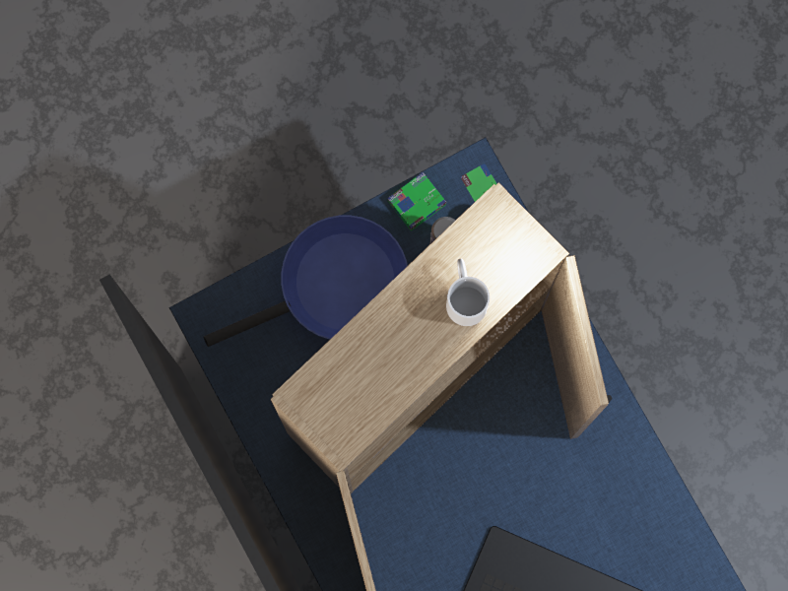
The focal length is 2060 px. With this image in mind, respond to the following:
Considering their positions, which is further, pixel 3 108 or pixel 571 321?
pixel 3 108

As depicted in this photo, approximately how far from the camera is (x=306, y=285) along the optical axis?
3893 millimetres

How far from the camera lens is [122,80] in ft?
15.532

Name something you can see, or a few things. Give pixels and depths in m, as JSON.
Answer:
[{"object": "box", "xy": [417, 201], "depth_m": 3.896}]

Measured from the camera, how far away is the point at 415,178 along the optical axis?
12.806 feet

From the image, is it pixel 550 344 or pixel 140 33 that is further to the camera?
pixel 140 33

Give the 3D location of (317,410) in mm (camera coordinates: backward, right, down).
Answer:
(-3301, -122, 184)

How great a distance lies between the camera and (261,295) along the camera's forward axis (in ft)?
12.776

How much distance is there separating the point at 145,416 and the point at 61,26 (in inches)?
36.59

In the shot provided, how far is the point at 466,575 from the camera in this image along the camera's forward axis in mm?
3807

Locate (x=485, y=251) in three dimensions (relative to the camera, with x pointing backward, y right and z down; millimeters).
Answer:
(-3345, 148, -71)

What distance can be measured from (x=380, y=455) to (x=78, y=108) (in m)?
1.346

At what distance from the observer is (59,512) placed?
4.569m

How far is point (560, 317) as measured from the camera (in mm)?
3594

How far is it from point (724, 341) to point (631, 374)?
0.223 meters

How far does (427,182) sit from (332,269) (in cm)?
24.5

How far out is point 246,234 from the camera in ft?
15.336

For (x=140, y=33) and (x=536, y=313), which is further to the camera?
(x=140, y=33)
